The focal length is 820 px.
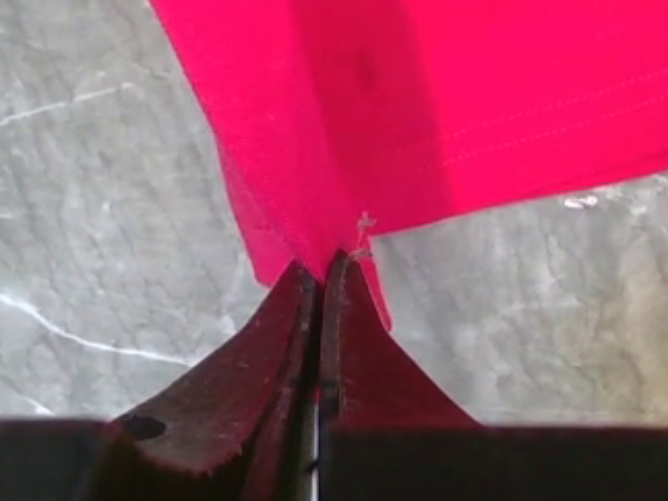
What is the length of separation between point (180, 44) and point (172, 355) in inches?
3.77

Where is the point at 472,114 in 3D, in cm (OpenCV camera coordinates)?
(3.6, -3.5, 20.8)

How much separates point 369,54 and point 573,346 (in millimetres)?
106

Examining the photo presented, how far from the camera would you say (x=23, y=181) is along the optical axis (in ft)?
0.738

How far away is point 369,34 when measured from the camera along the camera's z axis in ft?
0.655

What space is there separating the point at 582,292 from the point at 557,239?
0.019m

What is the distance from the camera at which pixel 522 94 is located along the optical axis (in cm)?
20.6

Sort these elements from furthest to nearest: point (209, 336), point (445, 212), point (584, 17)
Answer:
point (209, 336)
point (445, 212)
point (584, 17)

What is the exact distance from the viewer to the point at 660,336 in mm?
238

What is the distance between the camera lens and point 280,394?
0.088 m

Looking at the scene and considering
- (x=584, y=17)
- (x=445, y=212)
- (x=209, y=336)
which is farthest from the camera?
(x=209, y=336)

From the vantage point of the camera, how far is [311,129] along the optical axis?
0.681ft

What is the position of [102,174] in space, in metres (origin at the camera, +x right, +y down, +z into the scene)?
(-0.063, -0.021, 0.223)

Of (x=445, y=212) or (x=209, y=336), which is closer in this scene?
(x=445, y=212)

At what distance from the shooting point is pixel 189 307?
241mm

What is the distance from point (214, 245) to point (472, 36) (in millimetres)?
92

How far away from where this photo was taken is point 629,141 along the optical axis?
211 mm

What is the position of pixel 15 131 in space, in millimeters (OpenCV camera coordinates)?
(-86, -32, 219)

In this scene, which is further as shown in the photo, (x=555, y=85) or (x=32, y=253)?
(x=32, y=253)

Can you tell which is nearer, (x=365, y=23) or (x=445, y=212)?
(x=365, y=23)

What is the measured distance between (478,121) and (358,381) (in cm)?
13.2

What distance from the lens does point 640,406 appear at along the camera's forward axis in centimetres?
25.0

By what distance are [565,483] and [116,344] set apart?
0.746 feet
